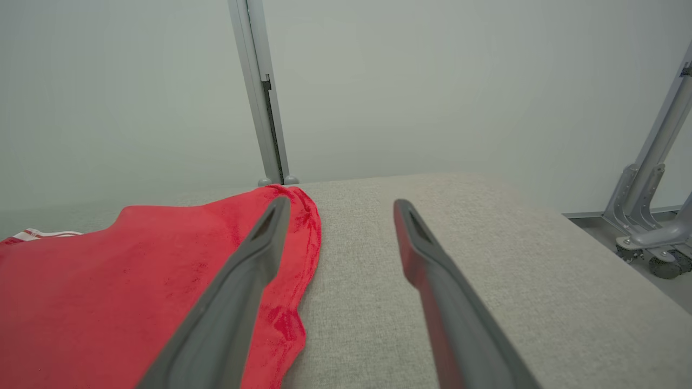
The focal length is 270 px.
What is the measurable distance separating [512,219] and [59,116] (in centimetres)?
97.4

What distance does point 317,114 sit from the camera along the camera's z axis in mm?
647

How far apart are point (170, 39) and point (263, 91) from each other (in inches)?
8.37

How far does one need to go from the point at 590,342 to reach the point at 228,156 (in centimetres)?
72.2

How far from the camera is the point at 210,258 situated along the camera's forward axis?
24.6 centimetres

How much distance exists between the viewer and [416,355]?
0.181 m

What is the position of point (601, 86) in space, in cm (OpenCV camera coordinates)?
(63.6, -26.0, 62.6)

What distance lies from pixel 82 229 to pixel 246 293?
417 mm

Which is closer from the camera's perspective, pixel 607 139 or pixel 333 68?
pixel 333 68

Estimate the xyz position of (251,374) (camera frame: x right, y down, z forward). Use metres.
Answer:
(-0.060, 0.118, 0.167)

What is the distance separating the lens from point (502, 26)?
0.563 metres

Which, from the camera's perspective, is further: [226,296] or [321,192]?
[321,192]

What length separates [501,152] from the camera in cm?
70.7

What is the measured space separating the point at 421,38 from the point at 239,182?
56.8 cm

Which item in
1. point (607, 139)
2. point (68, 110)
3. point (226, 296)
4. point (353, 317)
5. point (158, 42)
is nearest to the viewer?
point (226, 296)

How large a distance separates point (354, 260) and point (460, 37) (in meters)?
0.567

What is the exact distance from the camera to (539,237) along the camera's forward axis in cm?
28.6

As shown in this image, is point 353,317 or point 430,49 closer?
point 353,317

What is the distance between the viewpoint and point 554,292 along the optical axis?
0.222 m

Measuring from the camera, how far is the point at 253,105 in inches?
24.77

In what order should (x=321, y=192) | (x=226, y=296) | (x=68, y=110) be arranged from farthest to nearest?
(x=68, y=110)
(x=321, y=192)
(x=226, y=296)

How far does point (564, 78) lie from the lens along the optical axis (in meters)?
0.615

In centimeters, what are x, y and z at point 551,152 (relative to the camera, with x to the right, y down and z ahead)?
(56.4, -10.9, 71.0)
